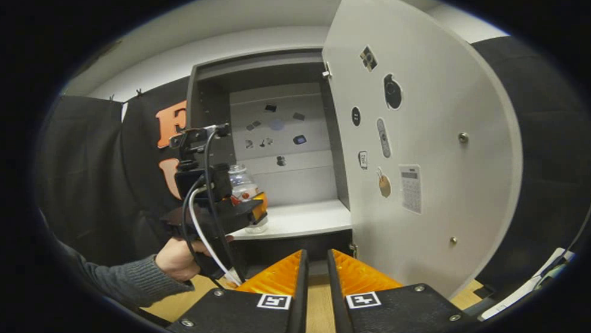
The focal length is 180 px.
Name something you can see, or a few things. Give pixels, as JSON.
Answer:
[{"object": "open white door", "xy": [426, 138]}]

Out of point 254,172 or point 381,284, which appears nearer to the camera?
point 381,284

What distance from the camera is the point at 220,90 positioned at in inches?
22.80

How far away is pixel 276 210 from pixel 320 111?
518 millimetres

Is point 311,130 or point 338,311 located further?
point 311,130

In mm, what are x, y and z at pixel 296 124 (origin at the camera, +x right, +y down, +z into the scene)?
(1, -209, 771)

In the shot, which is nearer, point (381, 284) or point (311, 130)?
point (381, 284)

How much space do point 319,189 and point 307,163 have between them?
0.148 meters

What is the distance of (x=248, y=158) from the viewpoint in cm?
77.9

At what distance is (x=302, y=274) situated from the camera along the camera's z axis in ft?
0.316

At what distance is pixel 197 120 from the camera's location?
1.416 ft

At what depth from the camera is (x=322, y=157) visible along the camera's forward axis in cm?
79.8

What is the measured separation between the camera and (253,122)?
754 millimetres

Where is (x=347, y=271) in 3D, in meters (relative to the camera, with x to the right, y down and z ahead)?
(0.033, 0.077, 0.095)

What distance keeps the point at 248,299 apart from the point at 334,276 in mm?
57

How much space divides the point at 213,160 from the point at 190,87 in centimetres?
28.8

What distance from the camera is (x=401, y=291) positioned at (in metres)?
0.053

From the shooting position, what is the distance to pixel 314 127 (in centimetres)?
77.9
